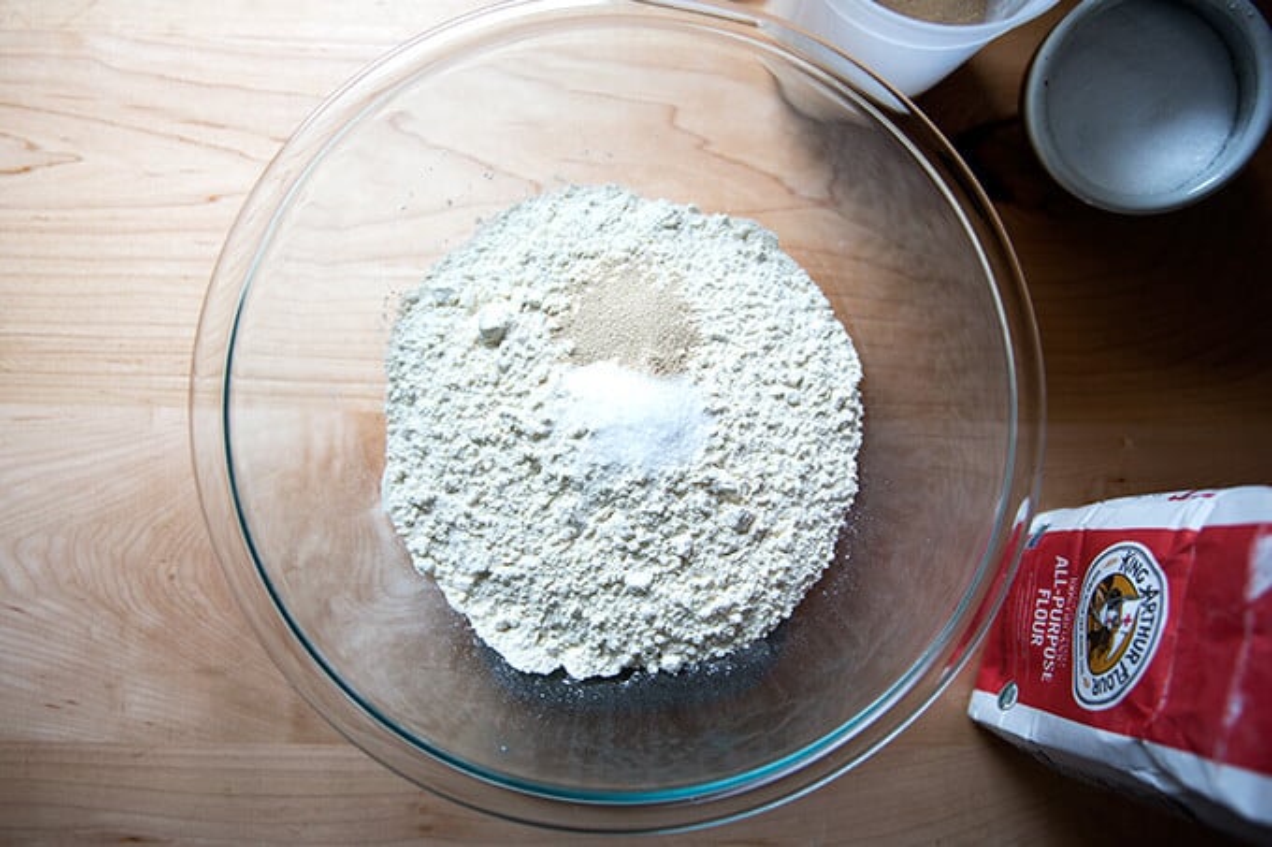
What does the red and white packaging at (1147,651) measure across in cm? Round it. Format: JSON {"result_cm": 12}
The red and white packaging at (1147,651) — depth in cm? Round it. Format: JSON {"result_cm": 45}
